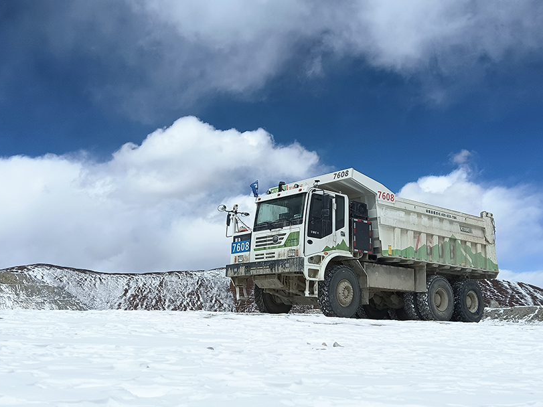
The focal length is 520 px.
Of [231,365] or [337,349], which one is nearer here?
[231,365]

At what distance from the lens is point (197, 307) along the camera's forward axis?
34.7 meters

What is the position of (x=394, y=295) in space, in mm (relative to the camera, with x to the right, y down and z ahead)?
(3566, 2667, 15211)

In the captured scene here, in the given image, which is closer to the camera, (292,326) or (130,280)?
(292,326)

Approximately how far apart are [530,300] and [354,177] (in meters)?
35.7

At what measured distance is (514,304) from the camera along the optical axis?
40.7 metres

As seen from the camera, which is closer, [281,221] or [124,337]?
[124,337]

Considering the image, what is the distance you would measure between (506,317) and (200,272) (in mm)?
24386

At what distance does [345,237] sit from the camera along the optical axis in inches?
498

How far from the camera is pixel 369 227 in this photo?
13395 millimetres

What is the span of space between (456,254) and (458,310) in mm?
1745

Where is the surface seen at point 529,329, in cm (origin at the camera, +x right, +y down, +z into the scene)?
(512, 251, 1047)

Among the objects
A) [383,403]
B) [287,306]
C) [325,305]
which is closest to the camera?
[383,403]

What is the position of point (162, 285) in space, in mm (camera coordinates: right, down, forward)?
(-7690, 5786, 36855)

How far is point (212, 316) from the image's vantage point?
378 inches

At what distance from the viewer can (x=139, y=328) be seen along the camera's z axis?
22.4 ft

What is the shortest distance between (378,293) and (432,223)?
2.55 m

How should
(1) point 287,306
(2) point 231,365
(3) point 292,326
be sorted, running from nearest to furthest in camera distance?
(2) point 231,365 → (3) point 292,326 → (1) point 287,306

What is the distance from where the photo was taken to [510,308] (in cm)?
2037

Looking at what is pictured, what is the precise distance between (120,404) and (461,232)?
48.9ft

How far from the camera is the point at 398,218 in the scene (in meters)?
14.1

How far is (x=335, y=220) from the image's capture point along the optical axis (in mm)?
12494

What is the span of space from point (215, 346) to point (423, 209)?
10848 millimetres
